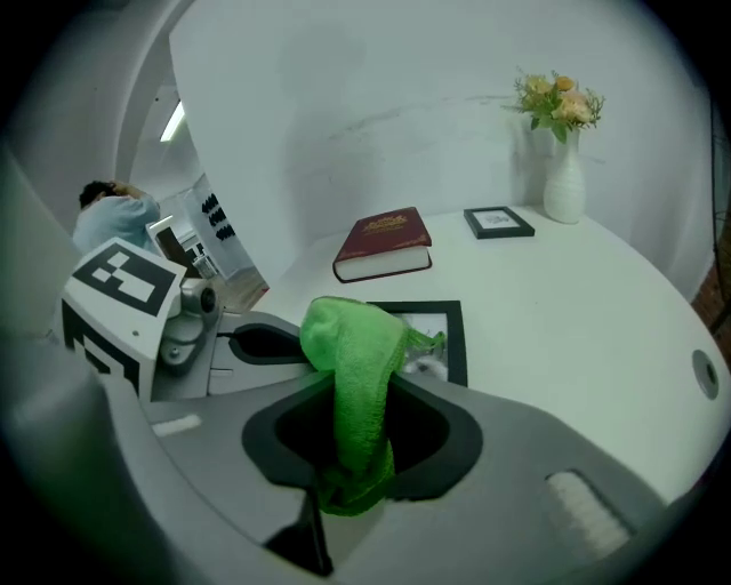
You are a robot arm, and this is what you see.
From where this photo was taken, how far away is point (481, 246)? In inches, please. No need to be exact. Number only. 10
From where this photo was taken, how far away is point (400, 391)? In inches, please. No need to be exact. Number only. 3
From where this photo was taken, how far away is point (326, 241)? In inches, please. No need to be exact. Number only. 20
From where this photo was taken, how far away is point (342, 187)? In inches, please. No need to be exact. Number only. 18
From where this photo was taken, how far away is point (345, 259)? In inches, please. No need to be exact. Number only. 11
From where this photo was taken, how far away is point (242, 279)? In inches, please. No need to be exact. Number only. 124
